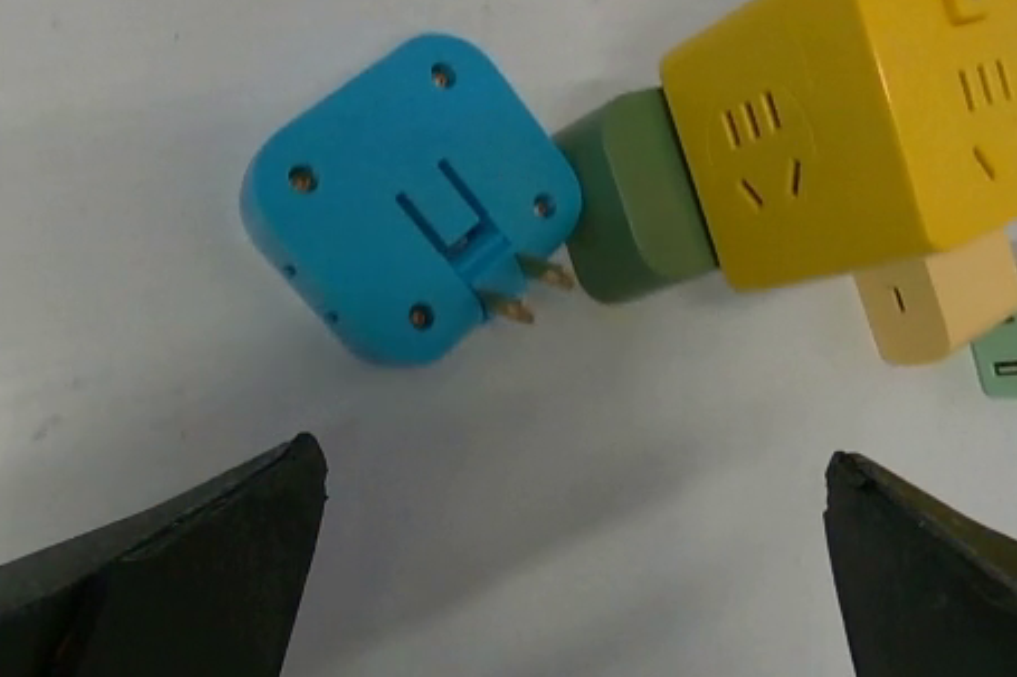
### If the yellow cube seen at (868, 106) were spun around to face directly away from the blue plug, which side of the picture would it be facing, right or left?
right

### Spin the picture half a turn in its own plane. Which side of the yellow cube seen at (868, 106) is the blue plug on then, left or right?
right

